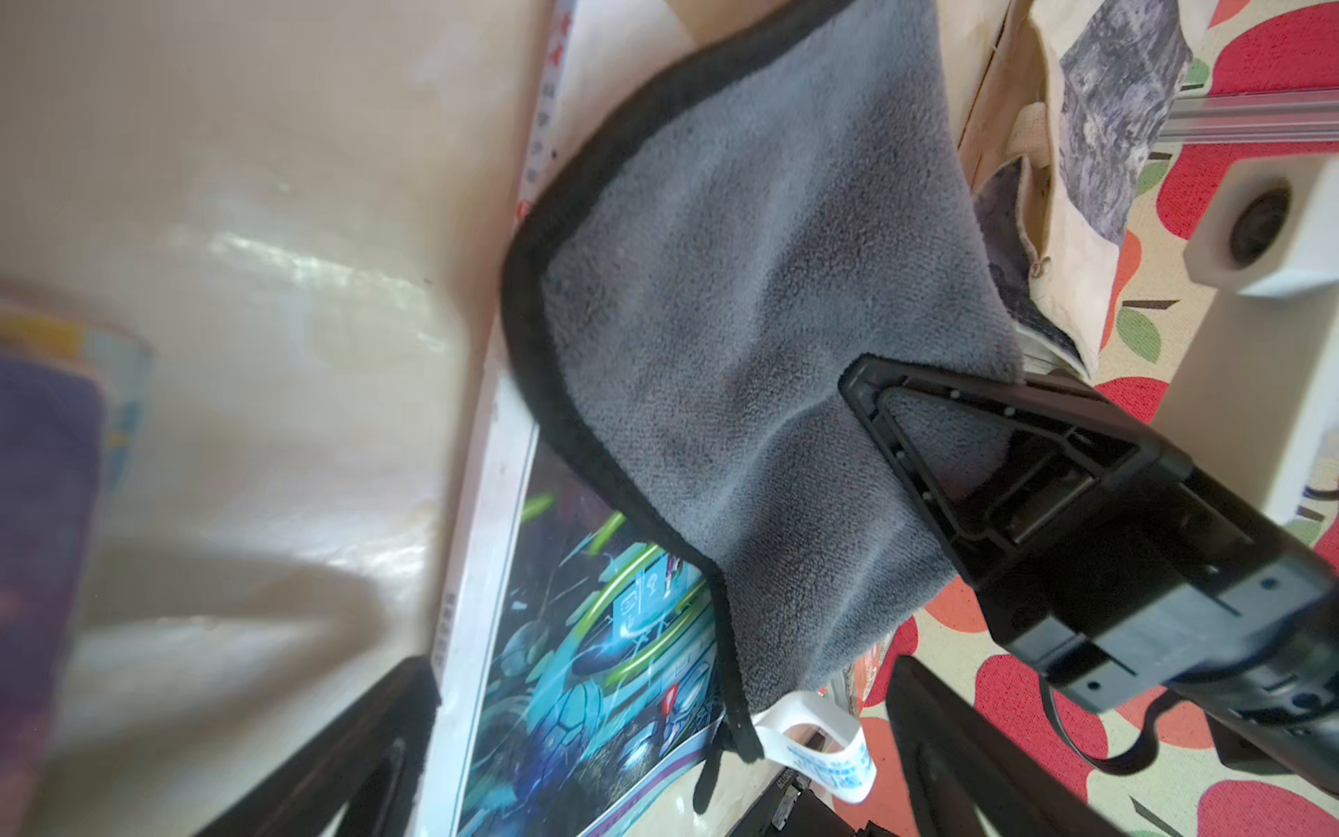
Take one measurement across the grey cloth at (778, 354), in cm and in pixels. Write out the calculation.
Real span ~ 12.7 cm
Opposite edges: (590, 480), (976, 223)
Span in pixels = sqrt((976 - 590)**2 + (480 - 223)**2) = 464 px
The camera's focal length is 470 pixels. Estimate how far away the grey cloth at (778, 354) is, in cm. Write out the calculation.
Distance = focal length * real span / span in pixels = 470 * 12.7 / 464 = 12.9 cm
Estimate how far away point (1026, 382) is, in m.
0.151
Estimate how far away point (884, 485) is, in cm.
16.0
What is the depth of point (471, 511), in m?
0.108
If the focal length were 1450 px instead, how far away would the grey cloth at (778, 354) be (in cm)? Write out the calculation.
Distance = focal length * real span / span in pixels = 1450 * 12.7 / 464 = 39.7 cm
